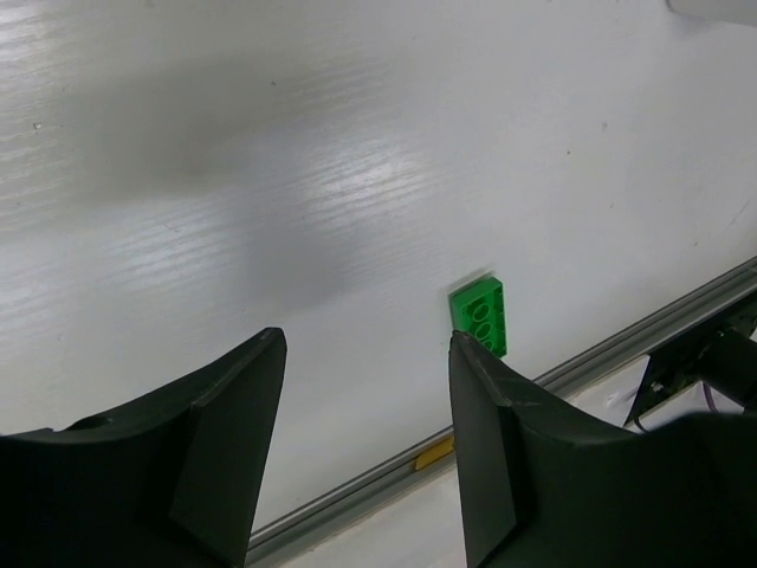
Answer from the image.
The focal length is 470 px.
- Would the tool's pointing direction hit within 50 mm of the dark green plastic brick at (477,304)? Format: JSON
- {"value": false}
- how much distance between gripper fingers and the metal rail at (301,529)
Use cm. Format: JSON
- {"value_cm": 23}
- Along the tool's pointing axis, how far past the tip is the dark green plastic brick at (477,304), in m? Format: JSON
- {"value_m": 0.09}
